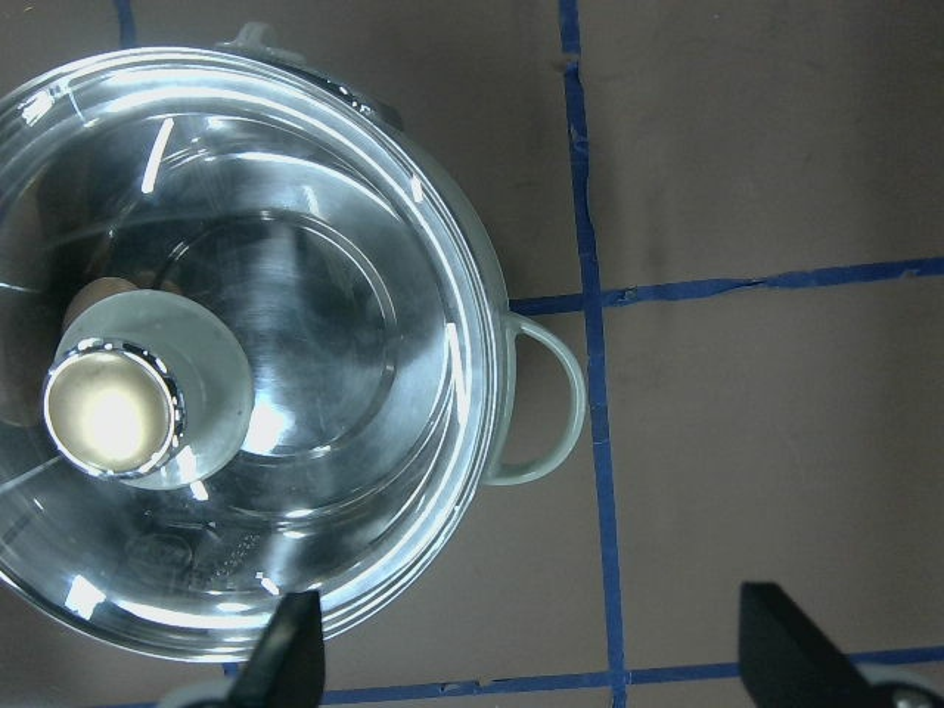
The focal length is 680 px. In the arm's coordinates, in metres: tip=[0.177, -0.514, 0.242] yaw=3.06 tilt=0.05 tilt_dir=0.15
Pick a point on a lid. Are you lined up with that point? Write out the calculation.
Lid: at (204, 177)
Going straight down, the gripper lands at: (519, 461)
Offset right in the image ~ -0.146 m
Offset up in the image ~ 0.127 m
Image right, in the arm's axes = (cos(yaw), sin(yaw)) = (cos(3.06), sin(3.06)) = (-0.997, 0.082)
Image up, in the arm's axes = (-sin(yaw), cos(yaw)) = (-0.082, -0.997)
Move = offset right * image right + offset up * image up = -0.146 * (-0.997, 0.082) + 0.127 * (-0.082, -0.997) = (0.135, -0.139) m
Target = tip + move = (0.177, -0.514) + (0.135, -0.139) = (0.312, -0.653) m
Length of the move = sqrt(0.135**2 + (-0.139)**2) = 0.194 m
Lined up (within 0.02 m)? 0.194 >= 0.02, so no
